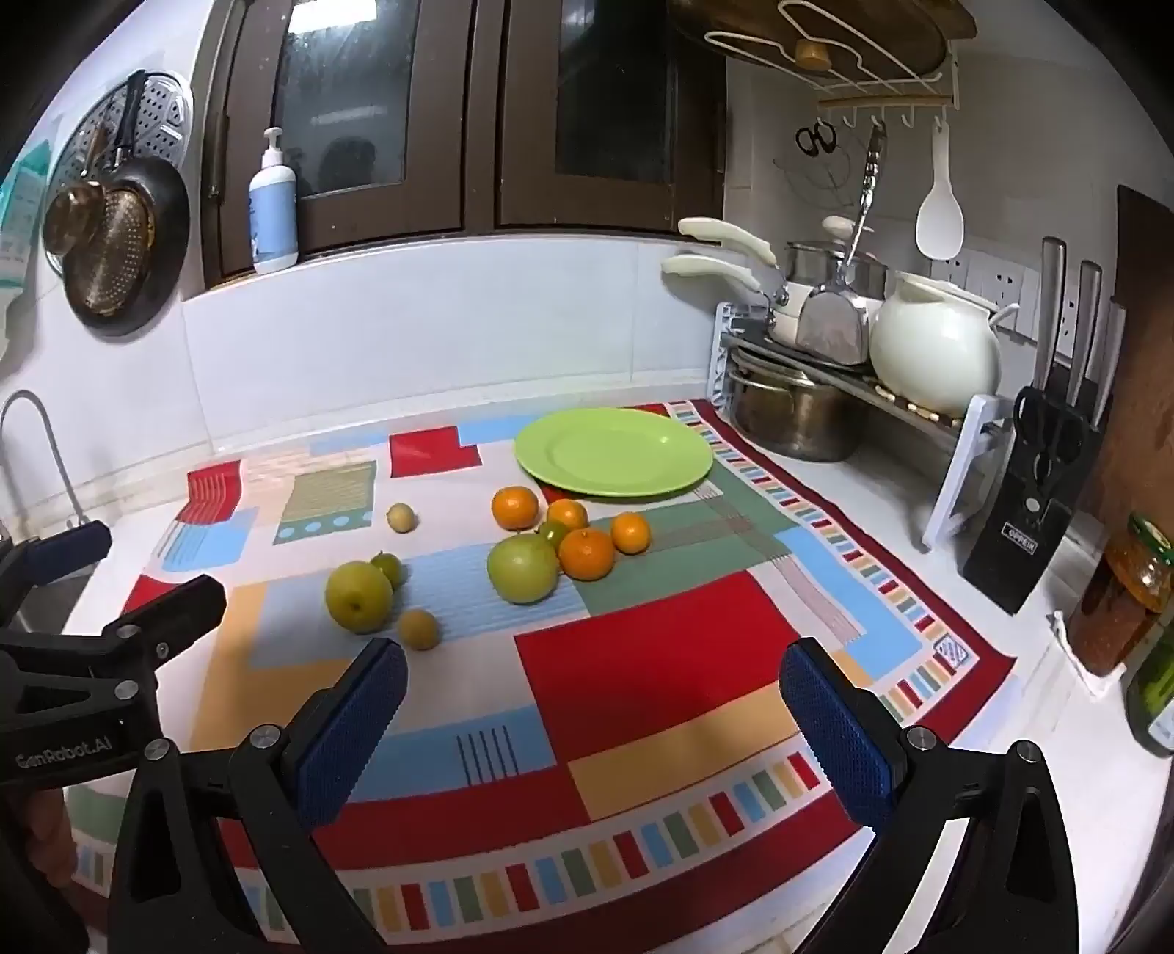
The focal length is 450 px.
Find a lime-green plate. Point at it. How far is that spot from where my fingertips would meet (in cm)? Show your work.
Where the fingertips would meet: pixel (597, 629), depth ≈ 12.9 cm
Lime-green plate: pixel (601, 452), depth ≈ 52.0 cm
Forward = object depth - fingertip depth = 52.0 - 12.9 = 39.1 cm
Right of the fingertips ≈ 0.8 cm
Down from the fingertips ≈ -9.7 cm
Distance = √(forward² + right² + down²) = √(39.1² + 0.8² + (-9.7)²) = 40.3 cm
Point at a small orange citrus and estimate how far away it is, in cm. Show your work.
Location: (585, 551)
Opposite edges: (586, 528), (586, 580)
Apparent span = 580 - 528 = 52 px
Physical span ≈ 3.9 cm
Depth = focal length · physical span / apparent span = 450 · 3.9 / 52 = 33.8 cm
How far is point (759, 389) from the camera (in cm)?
53.1
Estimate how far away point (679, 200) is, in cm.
56.7
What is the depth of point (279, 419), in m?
0.461
